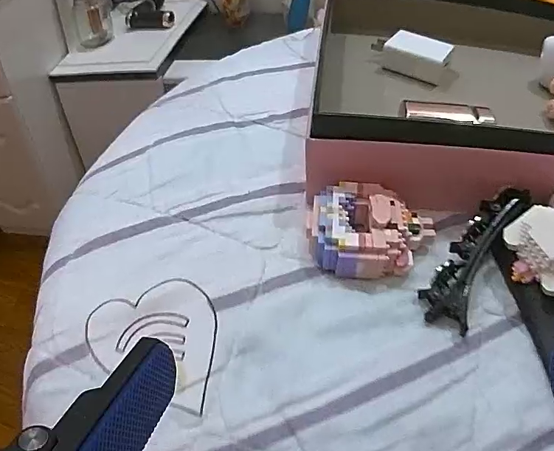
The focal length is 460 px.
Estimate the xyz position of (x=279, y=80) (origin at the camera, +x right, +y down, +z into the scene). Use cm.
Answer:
(0.0, -11.4, 34.5)

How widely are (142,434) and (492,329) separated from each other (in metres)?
0.170

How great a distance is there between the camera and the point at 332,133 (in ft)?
0.736

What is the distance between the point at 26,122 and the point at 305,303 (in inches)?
37.90

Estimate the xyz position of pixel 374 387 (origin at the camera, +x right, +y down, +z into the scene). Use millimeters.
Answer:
(40, 70, 183)

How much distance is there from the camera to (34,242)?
121.6 centimetres

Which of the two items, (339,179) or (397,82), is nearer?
(339,179)

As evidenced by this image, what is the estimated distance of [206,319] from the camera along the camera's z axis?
210 mm

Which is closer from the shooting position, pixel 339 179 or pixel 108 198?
pixel 339 179

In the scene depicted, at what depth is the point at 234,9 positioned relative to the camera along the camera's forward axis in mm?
1079

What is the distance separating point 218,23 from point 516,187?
1.081 metres

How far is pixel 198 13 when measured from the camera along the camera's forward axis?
111.9 centimetres

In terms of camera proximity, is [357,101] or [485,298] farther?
[357,101]

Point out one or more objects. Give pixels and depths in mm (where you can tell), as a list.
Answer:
- rose-gold bar (448, 111)
- black hair clip (466, 268): 207 mm
- white charger (416, 52): 325 mm
- round table (370, 427): 171 mm

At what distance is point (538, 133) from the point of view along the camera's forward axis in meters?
0.205

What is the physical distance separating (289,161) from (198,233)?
7.7 centimetres

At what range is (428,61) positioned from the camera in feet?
1.054

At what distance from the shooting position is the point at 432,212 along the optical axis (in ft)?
0.816
